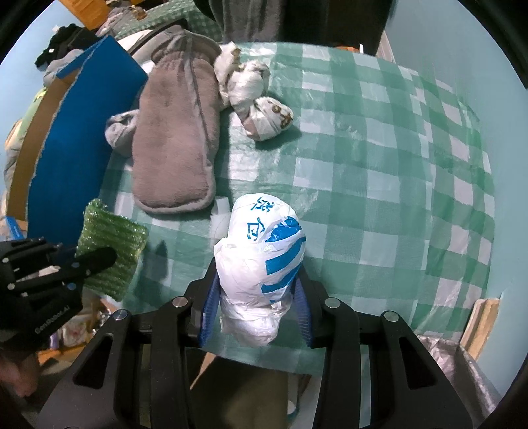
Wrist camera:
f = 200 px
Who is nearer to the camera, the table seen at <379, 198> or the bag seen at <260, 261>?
the bag

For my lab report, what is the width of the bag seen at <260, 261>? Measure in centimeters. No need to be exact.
approximately 4 cm

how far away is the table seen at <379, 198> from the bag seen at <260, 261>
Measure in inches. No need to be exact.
approximately 6 in

